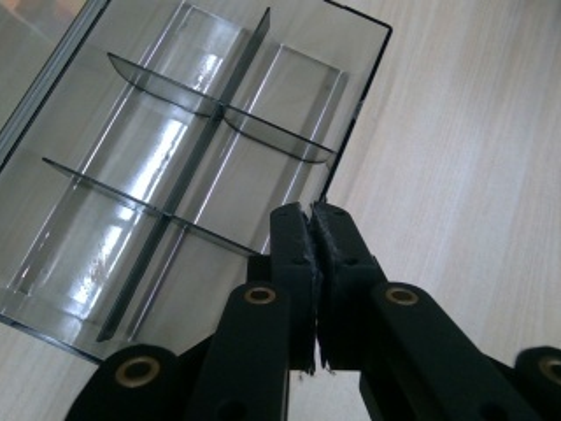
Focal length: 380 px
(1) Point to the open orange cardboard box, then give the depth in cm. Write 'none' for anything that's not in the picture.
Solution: none
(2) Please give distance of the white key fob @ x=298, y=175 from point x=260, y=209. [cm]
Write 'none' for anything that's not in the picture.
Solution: none
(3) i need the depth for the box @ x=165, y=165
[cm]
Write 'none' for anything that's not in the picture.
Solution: Maybe 20 centimeters.
